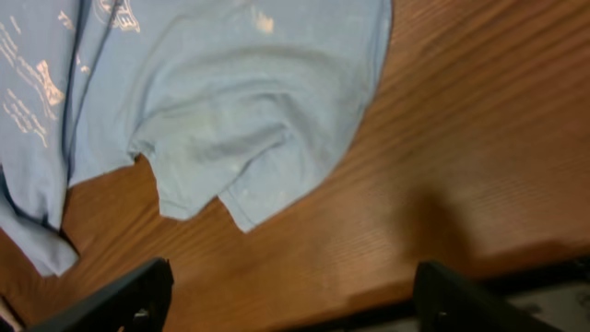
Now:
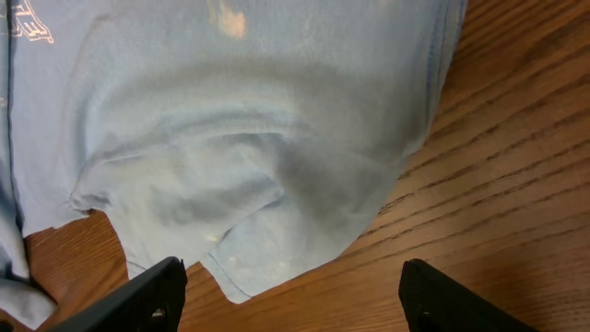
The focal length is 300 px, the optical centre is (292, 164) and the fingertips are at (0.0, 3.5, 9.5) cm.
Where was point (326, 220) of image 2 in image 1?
[315, 154]
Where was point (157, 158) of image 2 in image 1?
[201, 112]
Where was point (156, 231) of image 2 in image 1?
[190, 170]
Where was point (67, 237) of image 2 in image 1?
[107, 187]
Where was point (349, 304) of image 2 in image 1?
[330, 225]
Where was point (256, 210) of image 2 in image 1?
[268, 148]
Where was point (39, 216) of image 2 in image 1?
[89, 166]
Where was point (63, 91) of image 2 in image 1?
[138, 65]
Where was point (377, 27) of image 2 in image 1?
[348, 30]
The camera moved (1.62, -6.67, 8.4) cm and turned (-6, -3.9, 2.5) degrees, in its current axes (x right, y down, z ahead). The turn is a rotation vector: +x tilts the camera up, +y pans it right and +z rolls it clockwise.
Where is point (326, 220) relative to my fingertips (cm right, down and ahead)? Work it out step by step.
Same point in image 1: (315, 154)
Lens distortion: small
With the camera's turn undone = (315, 154) rotated by (6, 3.9, -2.5) degrees = (335, 121)
Parallax in y = 121 - 220 = -99 px
Pixels from centre = 121 - 164 = -43 px
Depth = (focal length · move down - pixels from centre · move ahead) / parallax = (300 · (-6.67) - (-43) · 8.4) / (-99) = (-2001 - (-361.2)) / (-99) = -1639.8 / (-99) = 16.6 cm
Right of the camera = (x - centre x) · depth / focal length = (326 - 292) · 16.6 / 300 = 1.9 cm
Down from the camera = (y - centre y) · depth / focal length = (220 - 164) · 16.6 / 300 = 3.1 cm
From the fingertips = (right, down, depth) - fingertips = (1.9, 3.1, 16.6) - (0.0, 3.5, 9.5) = (1.9, -0.4, 7.1) cm
Between the fingers? no
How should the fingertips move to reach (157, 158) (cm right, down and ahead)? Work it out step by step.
Same point in image 1: (201, 112)
Lens distortion: small
With the camera's turn undone = (201, 112) rotated by (6, 3.9, -2.5) degrees = (218, 84)
Parallax in y = 84 - 158 = -74 px
Pixels from centre = 84 - 164 = -80 px
Depth = (focal length · move down - pixels from centre · move ahead) / parallax = (300 · (-6.67) - (-80) · 8.4) / (-74) = (-2001 - (-672)) / (-74) = -1329 / (-74) = 18.0 cm
Right of the camera = (x - centre x) · depth / focal length = (157 - 292) · 18.0 / 300 = -8.1 cm
Down from the camera = (y - centre y) · depth / focal length = (158 - 164) · 18.0 / 300 = -0.4 cm
From the fingertips = (right, down, depth) - fingertips = (-8.1, -0.4, 18.0) - (0.0, 3.5, 9.5) = (-8.1, -3.9, 8.5) cm
Between the fingers? no
